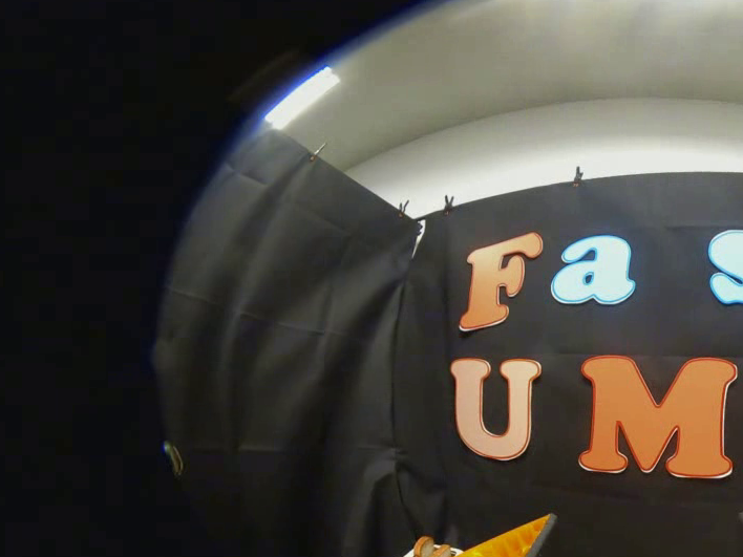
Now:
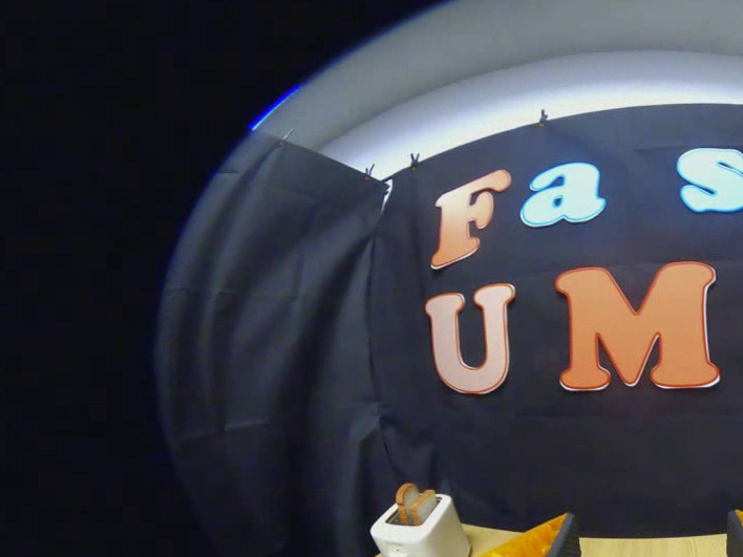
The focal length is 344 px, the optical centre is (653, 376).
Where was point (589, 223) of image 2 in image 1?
[618, 307]
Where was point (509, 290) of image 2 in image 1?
[535, 367]
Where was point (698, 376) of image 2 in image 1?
[712, 468]
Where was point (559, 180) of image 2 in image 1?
[591, 254]
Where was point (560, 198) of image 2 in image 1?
[591, 275]
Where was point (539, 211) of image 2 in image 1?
[570, 286]
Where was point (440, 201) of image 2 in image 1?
[471, 258]
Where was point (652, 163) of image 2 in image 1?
[684, 243]
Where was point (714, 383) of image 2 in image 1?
[726, 475]
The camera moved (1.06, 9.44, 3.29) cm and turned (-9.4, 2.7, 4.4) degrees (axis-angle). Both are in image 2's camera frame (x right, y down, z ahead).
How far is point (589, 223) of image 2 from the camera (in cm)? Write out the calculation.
Same point in image 1: (618, 307)
Lens distortion: too large to triangulate
Depth by eye: about 69.1 cm
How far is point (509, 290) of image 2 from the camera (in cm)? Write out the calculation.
Same point in image 1: (535, 367)
Lens distortion: too large to triangulate
Depth by eye: about 73.3 cm
